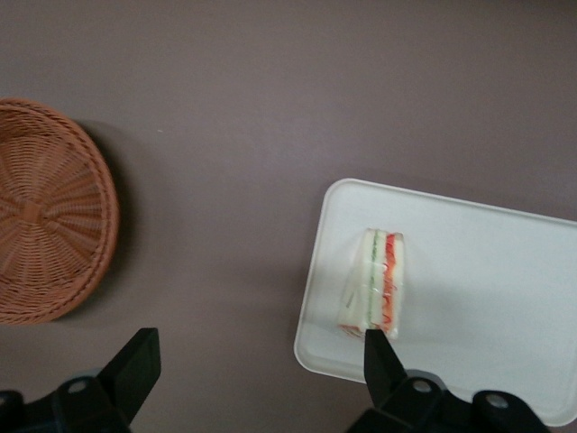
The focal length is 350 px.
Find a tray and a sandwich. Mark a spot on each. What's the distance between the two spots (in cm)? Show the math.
Tray: pixel (487, 271), depth ≈ 45.3 cm
Sandwich: pixel (374, 284), depth ≈ 40.2 cm
Difference across the image ≈ 16.0 cm
Depth difference = 45.3 - 40.2 = 5.1 cm
Straight-line distance = √(difference across the image² + depth difference²) = √(16.0² + 5.1²) = 16.8 cm
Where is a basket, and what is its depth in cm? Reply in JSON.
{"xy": [45, 234], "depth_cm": 48.7}
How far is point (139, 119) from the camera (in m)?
0.481
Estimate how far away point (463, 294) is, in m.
0.457
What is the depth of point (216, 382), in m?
0.496
